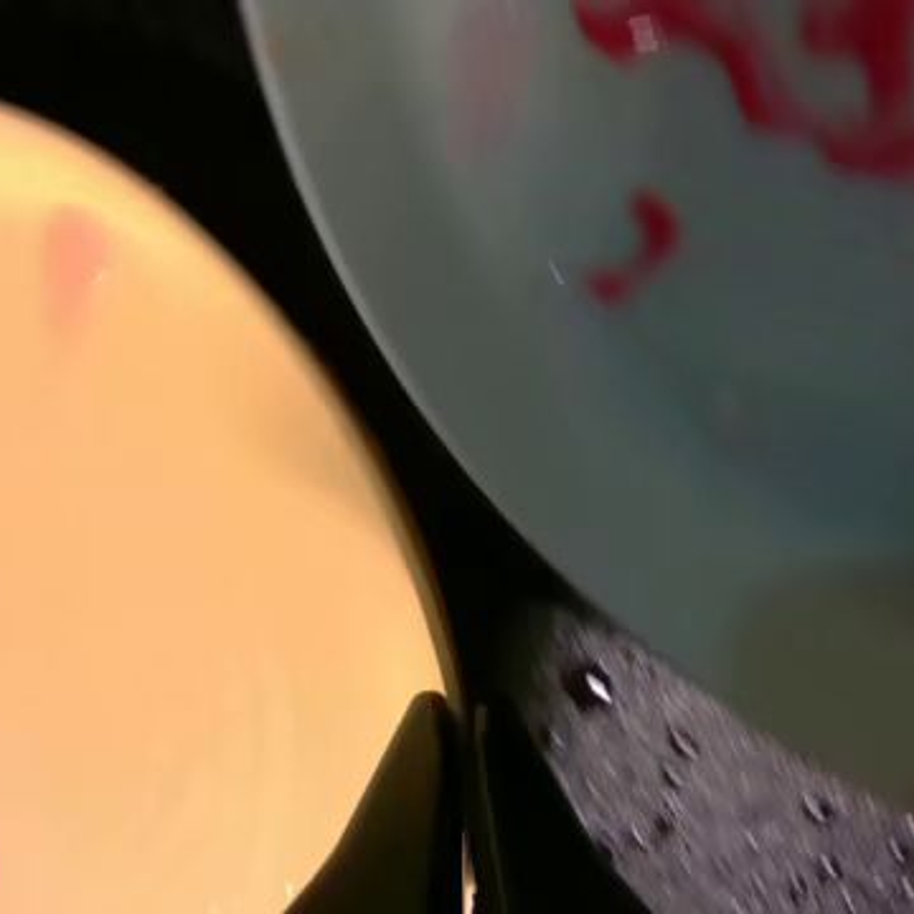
### Would you need to slide right to line up with the white plate @ 912,389? Yes or no?
yes

